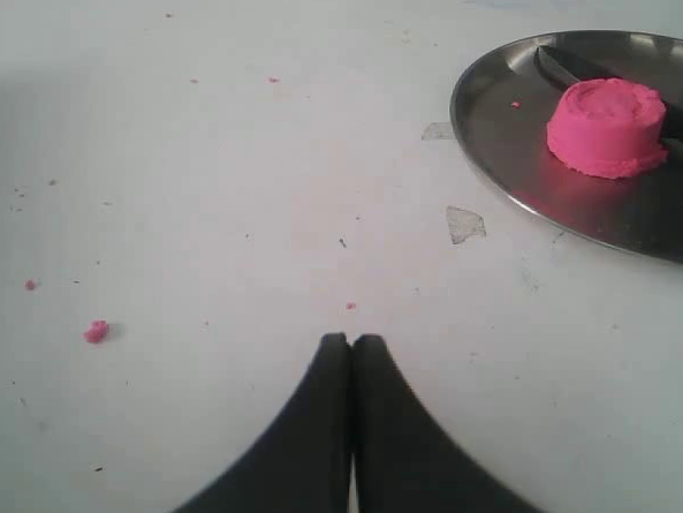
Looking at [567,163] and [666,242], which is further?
[567,163]

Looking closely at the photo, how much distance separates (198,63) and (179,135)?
0.109 metres

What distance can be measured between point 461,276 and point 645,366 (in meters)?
0.097

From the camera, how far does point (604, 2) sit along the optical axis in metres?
0.548

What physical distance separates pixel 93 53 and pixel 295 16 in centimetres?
19.2

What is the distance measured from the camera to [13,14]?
1.898 ft

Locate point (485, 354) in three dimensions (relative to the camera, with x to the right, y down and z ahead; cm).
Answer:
(7.0, 4.7, 28.0)

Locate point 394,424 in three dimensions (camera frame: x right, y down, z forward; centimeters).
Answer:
(0.8, 2.4, 8.3)

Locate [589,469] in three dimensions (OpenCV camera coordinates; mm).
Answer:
(102, 88, 241)

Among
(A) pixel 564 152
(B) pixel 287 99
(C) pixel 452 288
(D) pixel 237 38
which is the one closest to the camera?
(C) pixel 452 288

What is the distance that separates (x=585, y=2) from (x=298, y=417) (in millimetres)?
594

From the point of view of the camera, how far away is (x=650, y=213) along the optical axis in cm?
34.2

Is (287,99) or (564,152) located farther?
(287,99)

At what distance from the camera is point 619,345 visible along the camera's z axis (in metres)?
0.281

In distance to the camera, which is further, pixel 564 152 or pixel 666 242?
pixel 564 152

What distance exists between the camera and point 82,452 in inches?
10.07

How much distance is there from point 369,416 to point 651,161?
34.4 centimetres

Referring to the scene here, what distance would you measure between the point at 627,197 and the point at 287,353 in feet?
0.758

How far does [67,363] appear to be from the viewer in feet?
0.941

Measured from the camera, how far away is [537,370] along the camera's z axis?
0.896ft

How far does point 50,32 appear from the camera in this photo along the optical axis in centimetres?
54.5

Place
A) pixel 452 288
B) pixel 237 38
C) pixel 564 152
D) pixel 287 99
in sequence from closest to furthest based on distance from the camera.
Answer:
pixel 452 288, pixel 564 152, pixel 287 99, pixel 237 38

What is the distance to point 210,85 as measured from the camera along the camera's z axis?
18.37 inches
